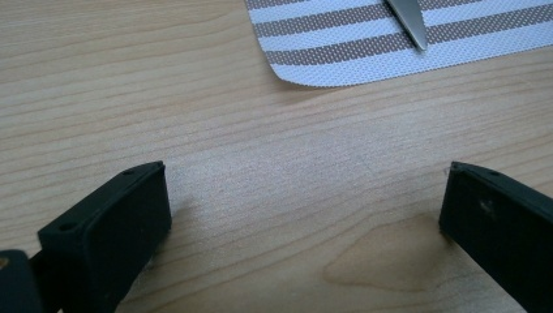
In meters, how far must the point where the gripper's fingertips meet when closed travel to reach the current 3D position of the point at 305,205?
0.017

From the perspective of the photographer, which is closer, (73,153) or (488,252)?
(488,252)

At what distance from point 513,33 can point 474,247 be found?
0.407 ft

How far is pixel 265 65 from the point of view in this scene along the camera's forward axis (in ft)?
0.418

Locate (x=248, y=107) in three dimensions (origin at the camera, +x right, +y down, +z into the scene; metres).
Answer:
(-0.011, -0.020, 0.117)

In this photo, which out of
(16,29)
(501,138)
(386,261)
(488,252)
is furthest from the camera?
(16,29)

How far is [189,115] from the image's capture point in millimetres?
115

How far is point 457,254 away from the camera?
0.093m

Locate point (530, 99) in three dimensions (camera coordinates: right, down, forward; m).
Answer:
(0.110, -0.024, 0.121)

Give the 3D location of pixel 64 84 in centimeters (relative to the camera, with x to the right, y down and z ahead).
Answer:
(-9.2, -3.1, 12.2)

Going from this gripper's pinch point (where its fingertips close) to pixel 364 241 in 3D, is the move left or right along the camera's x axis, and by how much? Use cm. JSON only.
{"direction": "right", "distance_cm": 1.9}

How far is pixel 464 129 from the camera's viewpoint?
114 millimetres

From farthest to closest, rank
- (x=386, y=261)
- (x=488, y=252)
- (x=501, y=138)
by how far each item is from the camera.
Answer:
(x=501, y=138), (x=386, y=261), (x=488, y=252)

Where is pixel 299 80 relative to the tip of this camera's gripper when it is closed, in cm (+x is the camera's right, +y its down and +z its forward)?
(-0.1, -3.8, 0.4)

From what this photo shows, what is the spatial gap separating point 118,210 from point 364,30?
0.131m

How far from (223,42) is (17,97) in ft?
0.296

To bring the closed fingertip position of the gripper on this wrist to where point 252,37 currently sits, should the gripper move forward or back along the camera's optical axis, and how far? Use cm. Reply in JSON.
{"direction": "forward", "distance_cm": 2.3}

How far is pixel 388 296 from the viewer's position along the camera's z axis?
0.087 meters

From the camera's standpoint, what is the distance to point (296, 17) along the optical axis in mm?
141

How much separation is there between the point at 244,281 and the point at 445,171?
0.272 feet

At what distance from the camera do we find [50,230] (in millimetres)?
54

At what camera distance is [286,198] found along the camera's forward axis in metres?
0.100

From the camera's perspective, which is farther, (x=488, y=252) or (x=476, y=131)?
(x=476, y=131)

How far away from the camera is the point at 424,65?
5.04 inches

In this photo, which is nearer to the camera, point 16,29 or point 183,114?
point 183,114

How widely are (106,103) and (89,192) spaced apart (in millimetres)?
39

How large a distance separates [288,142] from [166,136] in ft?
0.158
